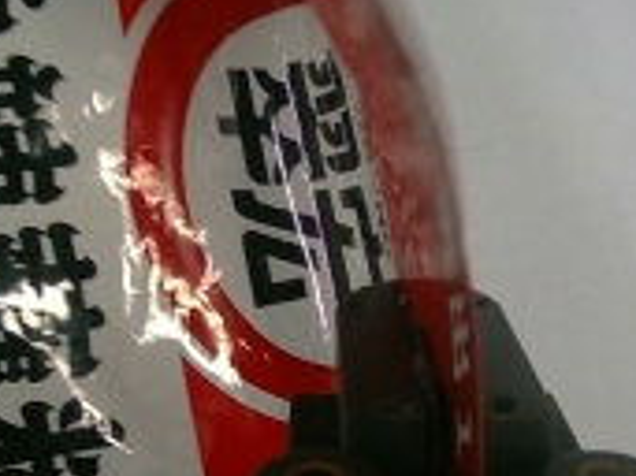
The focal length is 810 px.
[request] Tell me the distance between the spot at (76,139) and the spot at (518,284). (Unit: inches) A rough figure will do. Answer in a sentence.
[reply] In the real scene, the spot at (76,139) and the spot at (518,284) are separated by 3in, point to point.
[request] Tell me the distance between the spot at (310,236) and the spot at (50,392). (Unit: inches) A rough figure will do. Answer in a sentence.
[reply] In the real scene, the spot at (310,236) and the spot at (50,392) are separated by 2in, point to point.
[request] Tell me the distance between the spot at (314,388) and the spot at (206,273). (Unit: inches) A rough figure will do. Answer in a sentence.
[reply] In the real scene, the spot at (314,388) and the spot at (206,273) are separated by 1in, point to point.
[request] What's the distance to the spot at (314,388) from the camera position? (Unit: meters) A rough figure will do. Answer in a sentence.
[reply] The spot at (314,388) is at a depth of 0.12m.
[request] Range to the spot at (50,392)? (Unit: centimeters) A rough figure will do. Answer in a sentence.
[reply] The camera is separated from the spot at (50,392) by 12cm.
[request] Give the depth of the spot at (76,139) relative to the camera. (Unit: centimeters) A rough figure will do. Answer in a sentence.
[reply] The camera is separated from the spot at (76,139) by 13cm.
